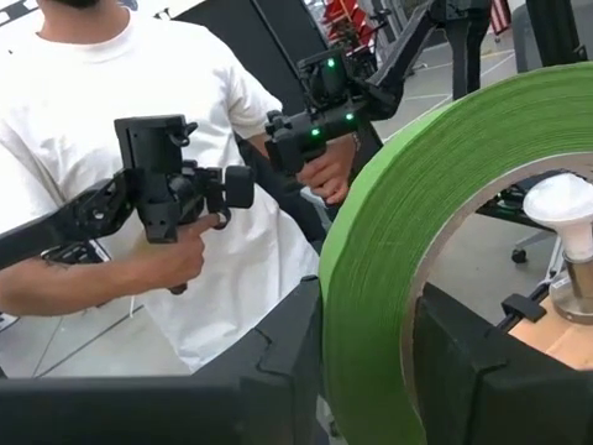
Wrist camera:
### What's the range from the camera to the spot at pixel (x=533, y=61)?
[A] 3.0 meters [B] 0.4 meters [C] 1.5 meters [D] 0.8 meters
[C] 1.5 meters

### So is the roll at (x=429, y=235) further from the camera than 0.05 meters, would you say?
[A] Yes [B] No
[A] Yes

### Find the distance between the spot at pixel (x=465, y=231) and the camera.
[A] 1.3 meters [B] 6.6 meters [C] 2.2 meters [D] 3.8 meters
[C] 2.2 meters

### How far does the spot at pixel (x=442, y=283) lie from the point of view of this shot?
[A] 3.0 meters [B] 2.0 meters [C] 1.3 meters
[B] 2.0 meters

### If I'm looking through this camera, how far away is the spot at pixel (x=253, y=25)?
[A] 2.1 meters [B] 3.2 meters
[A] 2.1 meters

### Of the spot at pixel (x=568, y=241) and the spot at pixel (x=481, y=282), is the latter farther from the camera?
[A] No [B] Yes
[B] Yes

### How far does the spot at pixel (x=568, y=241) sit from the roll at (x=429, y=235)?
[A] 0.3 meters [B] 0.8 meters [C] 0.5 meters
[C] 0.5 meters

